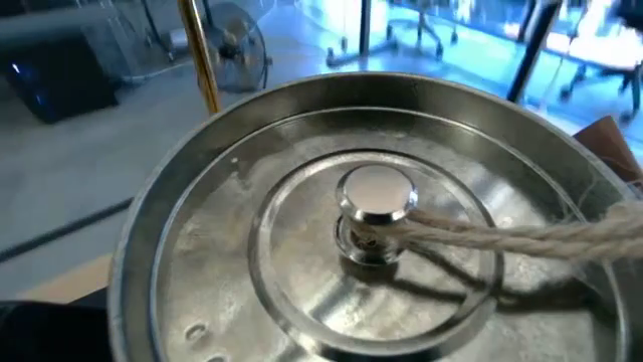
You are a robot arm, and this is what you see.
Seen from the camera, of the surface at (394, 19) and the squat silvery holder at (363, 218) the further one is the surface at (394, 19).
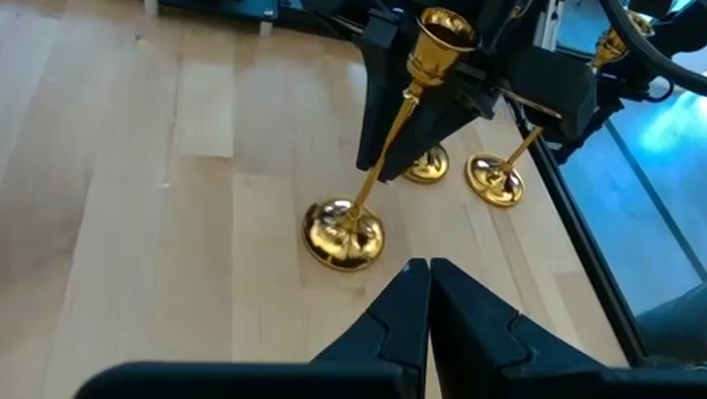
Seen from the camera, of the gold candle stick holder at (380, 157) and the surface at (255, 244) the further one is the surface at (255, 244).
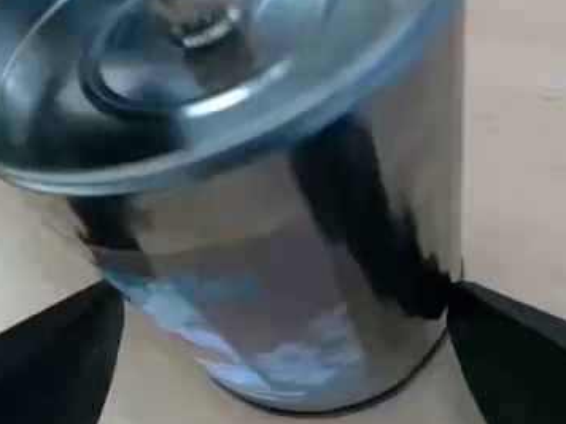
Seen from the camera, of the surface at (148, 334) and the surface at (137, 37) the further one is the surface at (148, 334).
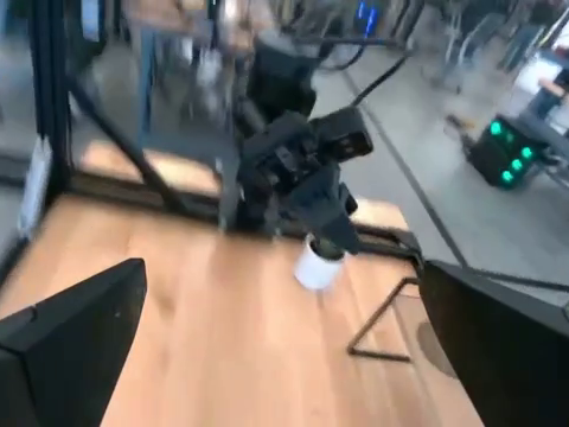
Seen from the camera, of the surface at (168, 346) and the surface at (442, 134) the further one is the surface at (442, 134).
